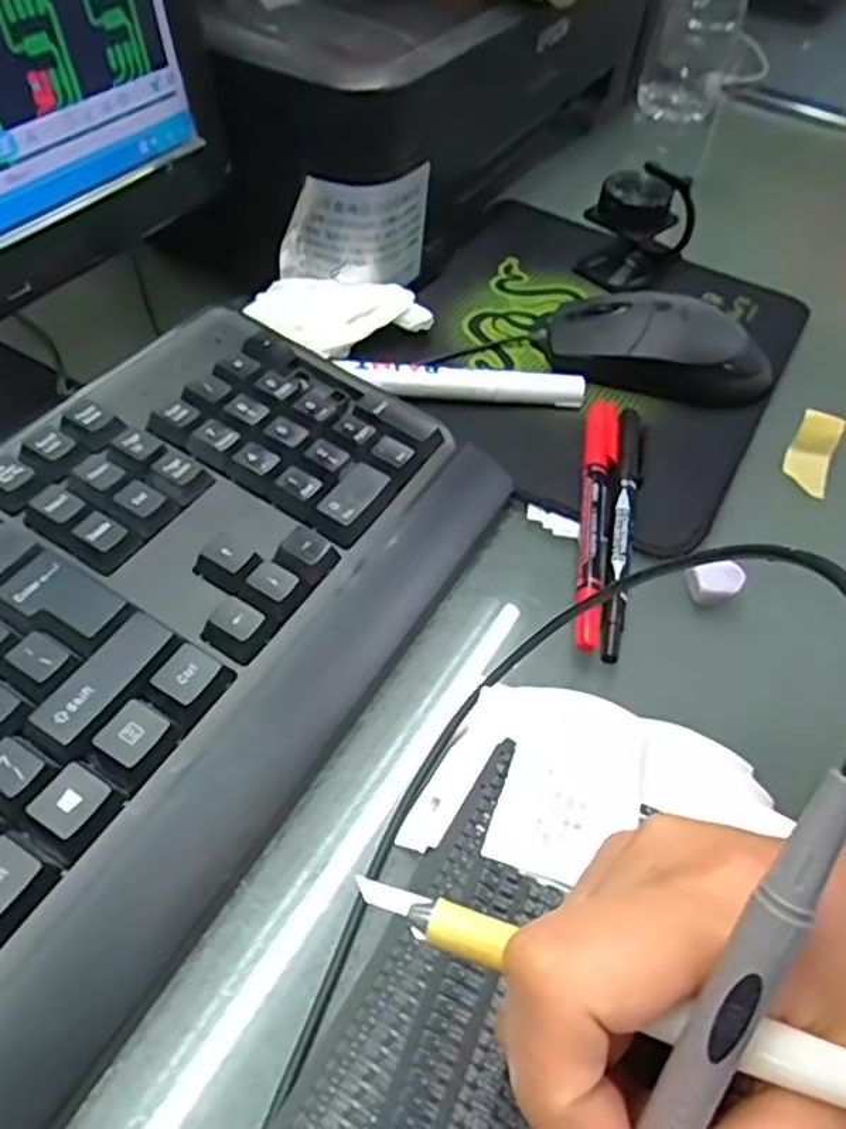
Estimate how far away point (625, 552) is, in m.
0.331
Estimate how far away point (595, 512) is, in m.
0.330
